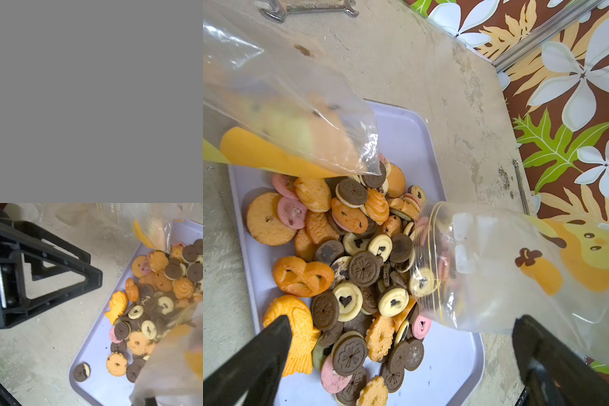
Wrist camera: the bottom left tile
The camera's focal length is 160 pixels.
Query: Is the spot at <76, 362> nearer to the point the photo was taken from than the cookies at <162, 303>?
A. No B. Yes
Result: A.
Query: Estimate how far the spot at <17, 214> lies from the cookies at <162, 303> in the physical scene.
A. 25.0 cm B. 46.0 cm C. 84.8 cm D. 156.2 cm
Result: B.
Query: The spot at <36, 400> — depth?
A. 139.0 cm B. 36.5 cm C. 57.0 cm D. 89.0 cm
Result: B.
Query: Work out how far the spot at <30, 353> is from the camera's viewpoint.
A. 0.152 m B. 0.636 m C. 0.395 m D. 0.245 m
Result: C.
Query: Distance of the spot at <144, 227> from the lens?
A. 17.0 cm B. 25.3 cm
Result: B.
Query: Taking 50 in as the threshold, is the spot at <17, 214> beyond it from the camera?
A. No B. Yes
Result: A.
